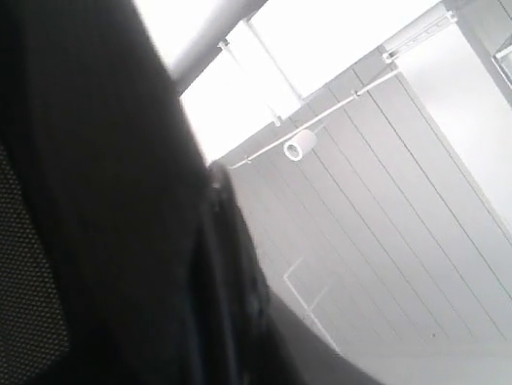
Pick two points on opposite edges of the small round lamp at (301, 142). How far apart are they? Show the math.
Real span ≈ 17.4 cm
Edge pixels: (287, 155), (314, 133)
Apparent span = sqrt((314 - 287)^2 + (155 - 133)^2) = 35 px
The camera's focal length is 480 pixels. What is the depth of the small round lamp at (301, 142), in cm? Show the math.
Depth = focal length * real span / apparent span = 480 * 17.4 / 35 = 238.6 cm
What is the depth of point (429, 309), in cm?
382.4
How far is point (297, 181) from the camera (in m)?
4.077
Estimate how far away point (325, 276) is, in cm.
440.7
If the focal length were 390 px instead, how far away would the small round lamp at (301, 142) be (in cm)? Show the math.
Depth = focal length * real span / apparent span = 390 * 17.4 / 35 = 193.9 cm
